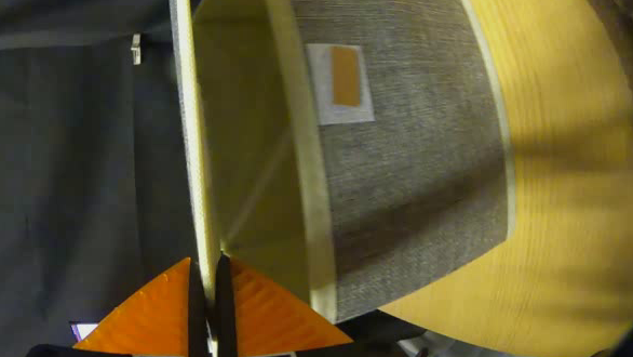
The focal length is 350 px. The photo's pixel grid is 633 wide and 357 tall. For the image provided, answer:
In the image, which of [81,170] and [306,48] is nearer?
[306,48]

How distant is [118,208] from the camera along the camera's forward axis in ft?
3.05

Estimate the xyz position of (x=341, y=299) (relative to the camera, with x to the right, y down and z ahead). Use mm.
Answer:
(15, 63, 155)

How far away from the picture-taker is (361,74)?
0.515ft

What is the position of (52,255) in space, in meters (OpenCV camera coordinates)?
(-0.757, 0.316, 0.836)

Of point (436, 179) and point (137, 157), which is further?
point (137, 157)

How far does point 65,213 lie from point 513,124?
1.09 m

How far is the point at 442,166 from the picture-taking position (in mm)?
185

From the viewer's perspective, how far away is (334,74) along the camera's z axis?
0.15 metres

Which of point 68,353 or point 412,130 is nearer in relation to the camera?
point 68,353

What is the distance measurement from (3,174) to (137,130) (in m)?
0.48

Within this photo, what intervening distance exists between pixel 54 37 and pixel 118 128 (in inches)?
16.55

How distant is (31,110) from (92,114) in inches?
8.33

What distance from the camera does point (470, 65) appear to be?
20.7cm

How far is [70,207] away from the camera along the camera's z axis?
0.87 m

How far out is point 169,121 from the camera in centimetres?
98.8

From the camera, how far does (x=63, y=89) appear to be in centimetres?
85.5
